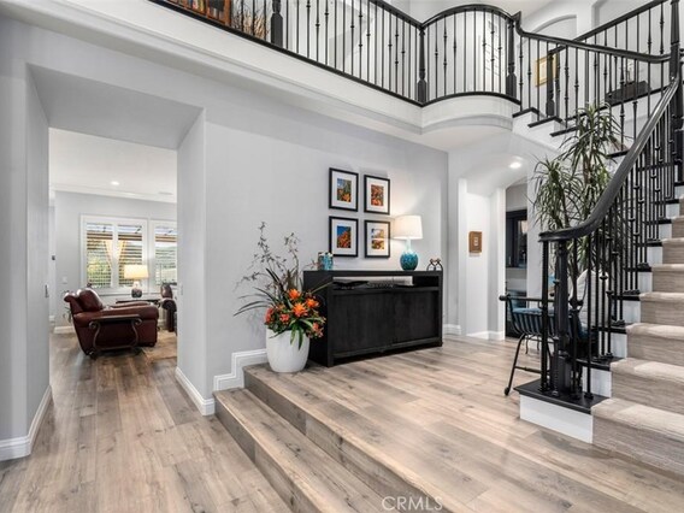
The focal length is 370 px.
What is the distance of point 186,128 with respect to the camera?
141 inches

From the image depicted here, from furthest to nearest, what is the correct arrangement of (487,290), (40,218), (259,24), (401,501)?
(487,290)
(259,24)
(40,218)
(401,501)

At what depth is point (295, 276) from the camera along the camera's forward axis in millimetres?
3596

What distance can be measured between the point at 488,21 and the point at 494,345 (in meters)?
4.94

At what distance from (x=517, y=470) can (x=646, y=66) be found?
223 inches

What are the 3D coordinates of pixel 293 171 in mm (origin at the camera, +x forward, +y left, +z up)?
(3686, 479, 838)

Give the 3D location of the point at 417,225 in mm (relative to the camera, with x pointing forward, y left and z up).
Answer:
(4302, -874, 355)

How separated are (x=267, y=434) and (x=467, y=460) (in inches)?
51.1

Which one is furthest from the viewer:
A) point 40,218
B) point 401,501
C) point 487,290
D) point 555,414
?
point 487,290

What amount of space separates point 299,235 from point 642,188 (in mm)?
2744

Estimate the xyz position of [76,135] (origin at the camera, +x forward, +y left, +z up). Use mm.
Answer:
(4791, 3377, 1540)

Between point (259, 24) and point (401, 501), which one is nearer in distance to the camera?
point (401, 501)

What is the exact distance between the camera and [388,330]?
12.5 ft

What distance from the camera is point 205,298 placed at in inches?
124

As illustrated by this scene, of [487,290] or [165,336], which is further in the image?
[165,336]

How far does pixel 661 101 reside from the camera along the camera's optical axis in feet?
8.85

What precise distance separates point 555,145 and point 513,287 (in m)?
4.16

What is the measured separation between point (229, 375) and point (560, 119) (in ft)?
13.4

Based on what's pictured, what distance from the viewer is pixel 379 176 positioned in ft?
14.5

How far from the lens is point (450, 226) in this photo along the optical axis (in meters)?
5.06

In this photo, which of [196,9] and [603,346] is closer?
[603,346]

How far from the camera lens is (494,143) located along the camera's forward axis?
4.47 metres

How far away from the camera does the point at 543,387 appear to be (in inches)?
81.2
